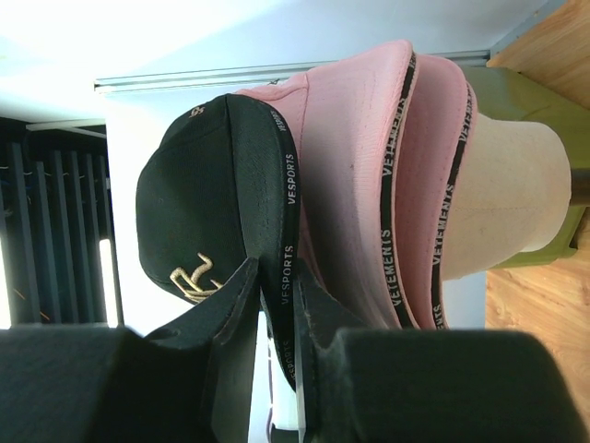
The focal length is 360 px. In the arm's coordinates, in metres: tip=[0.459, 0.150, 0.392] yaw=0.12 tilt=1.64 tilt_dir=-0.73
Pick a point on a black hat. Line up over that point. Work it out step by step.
Black hat: pixel (218, 197)
Spot straight below the gripper: (354, 267)
Offset right in the picture ≈ 0.018 m, ignoring height (the point only appears left of the landing spot because of the viewpoint)
Offset up in the picture ≈ -0.029 m, ignoring height (the point only appears above the landing spot because of the viewpoint)
Picture right, in the arm's axes = (cos(yaw), sin(yaw)) = (cos(0.12), sin(0.12)) = (0.993, 0.120)
Picture up, in the arm's axes = (-sin(yaw), cos(yaw)) = (-0.120, 0.993)
Move = offset right × picture right + offset up × picture up = 0.018 × (0.993, 0.120) + (-0.029) × (-0.120, 0.993) = (0.021, -0.027) m
Target = tip + move = (0.459, 0.150) + (0.021, -0.027) = (0.480, 0.123) m
Length of the move = √(0.021² + (-0.027)²) = 0.034 m
Already lined up (within 0.02 m)? 0.034 ≥ 0.02, so no
